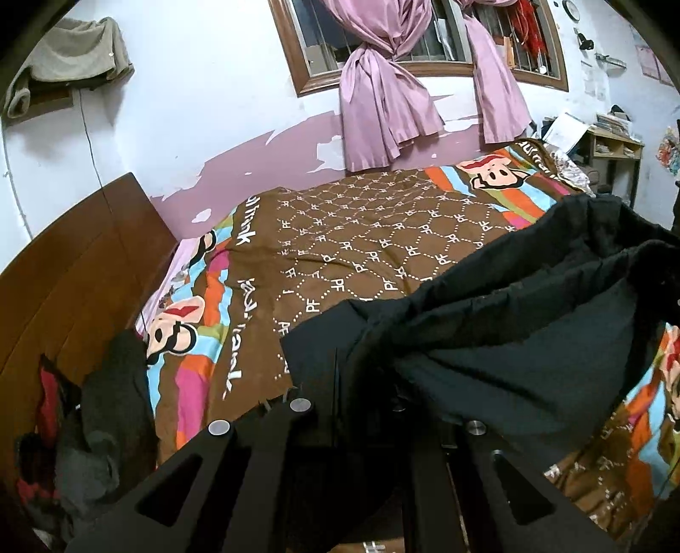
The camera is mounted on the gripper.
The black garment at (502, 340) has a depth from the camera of 125 millimeters.
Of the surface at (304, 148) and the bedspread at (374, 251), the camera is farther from the surface at (304, 148).
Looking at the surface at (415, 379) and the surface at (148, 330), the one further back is the surface at (148, 330).
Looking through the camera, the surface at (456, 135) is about 1068 millimeters away.
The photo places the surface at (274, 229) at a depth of 807 millimeters.
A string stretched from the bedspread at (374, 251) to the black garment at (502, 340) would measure 494 millimeters.
